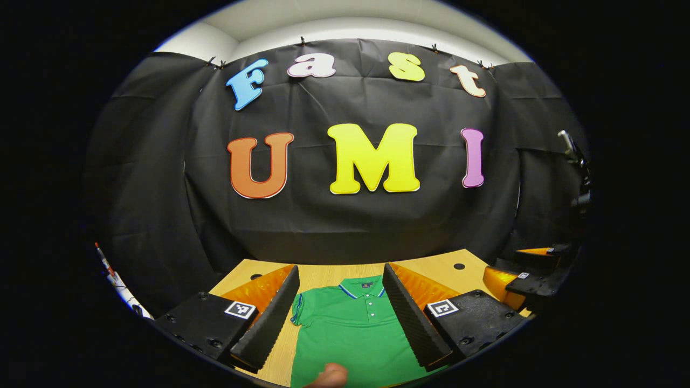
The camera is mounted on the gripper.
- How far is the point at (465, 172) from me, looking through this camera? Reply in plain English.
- Close to 58.6 centimetres.
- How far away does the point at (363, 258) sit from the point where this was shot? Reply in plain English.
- 66.5 centimetres.
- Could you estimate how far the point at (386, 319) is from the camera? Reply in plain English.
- That's 33.7 centimetres.
